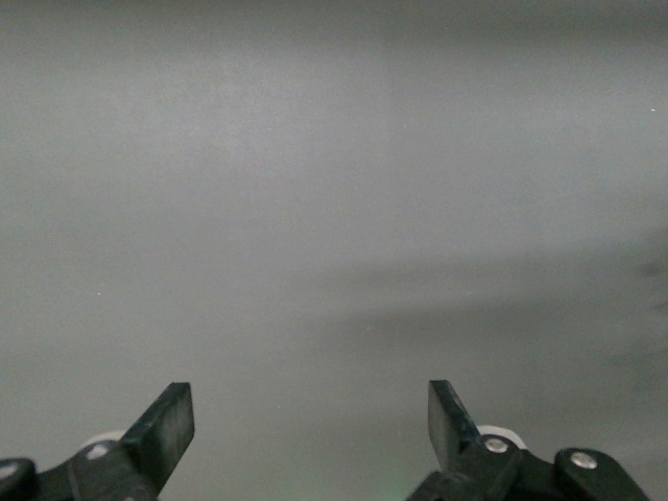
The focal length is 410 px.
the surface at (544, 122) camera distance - 55cm
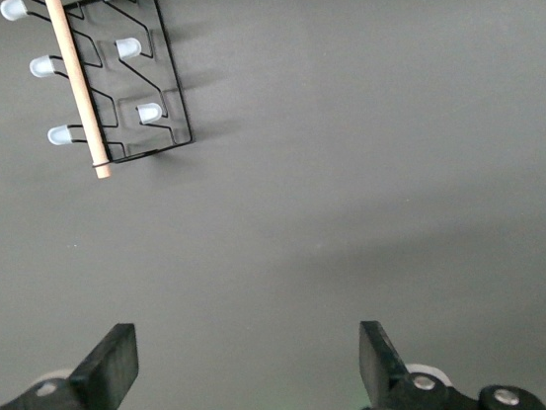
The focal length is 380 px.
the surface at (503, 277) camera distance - 62cm
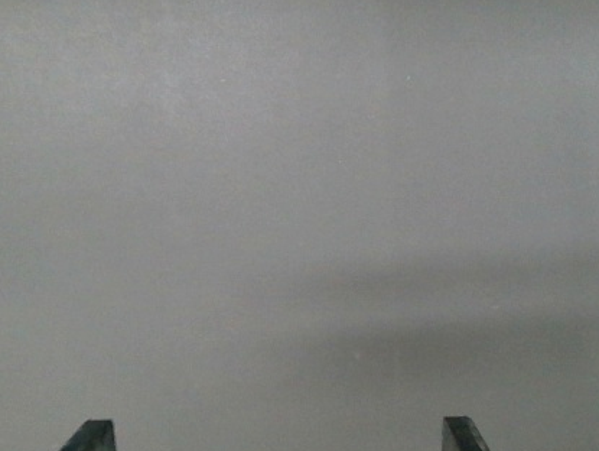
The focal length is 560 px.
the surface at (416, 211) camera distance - 57cm
